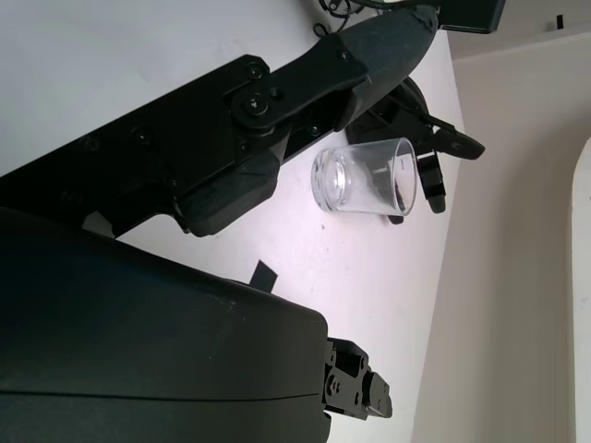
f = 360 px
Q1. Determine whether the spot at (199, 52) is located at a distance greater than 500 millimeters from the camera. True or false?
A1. False.

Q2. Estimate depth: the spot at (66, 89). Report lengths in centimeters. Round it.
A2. About 17 centimeters.

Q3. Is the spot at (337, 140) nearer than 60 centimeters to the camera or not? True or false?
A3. True.

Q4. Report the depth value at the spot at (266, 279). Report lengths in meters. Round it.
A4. About 0.29 meters.

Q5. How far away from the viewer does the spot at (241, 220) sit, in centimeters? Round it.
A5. About 26 centimeters.

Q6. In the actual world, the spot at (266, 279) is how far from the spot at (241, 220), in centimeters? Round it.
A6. About 6 centimeters.

